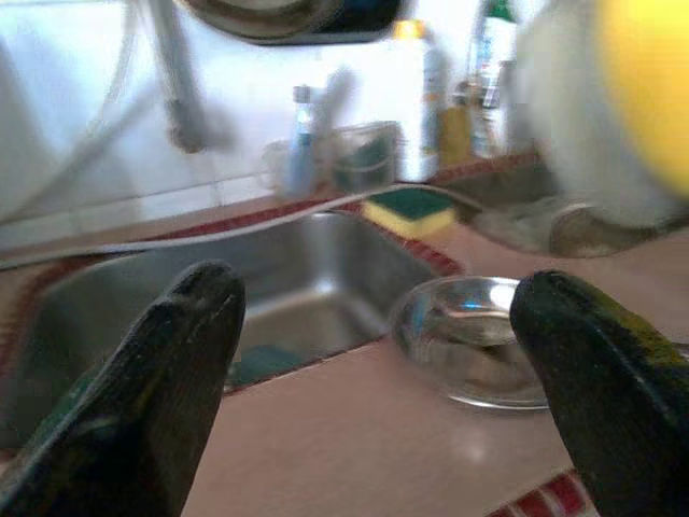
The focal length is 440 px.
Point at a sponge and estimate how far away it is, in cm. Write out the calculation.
Pixel: (412, 212)
Edge pixels: (363, 213), (453, 213)
Size in pixels = 453 - 363 = 90 px
Real size ≈ 11.3 cm
Depth = focal length · real size / size in pixels = 440 · 11.3 / 90 = 55.2 cm
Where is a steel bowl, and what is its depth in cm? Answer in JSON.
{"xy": [450, 327], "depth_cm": 33.7}
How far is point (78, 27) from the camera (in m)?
0.504
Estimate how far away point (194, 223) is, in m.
0.602
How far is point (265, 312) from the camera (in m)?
0.630
